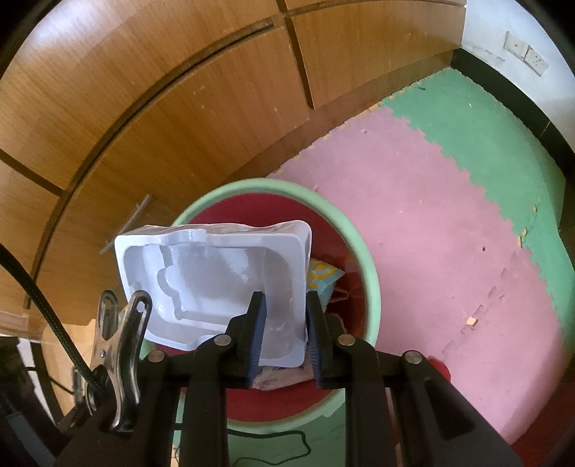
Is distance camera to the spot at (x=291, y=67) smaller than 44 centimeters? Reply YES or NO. YES
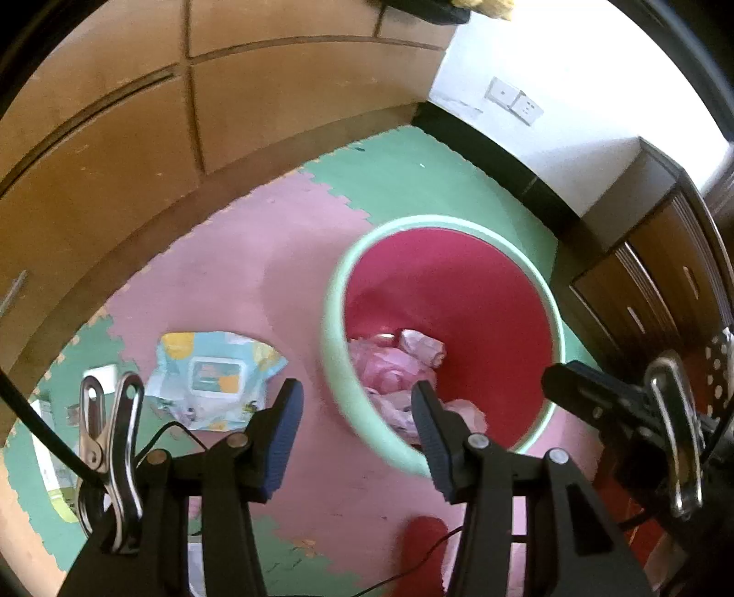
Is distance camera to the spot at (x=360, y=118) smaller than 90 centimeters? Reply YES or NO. YES
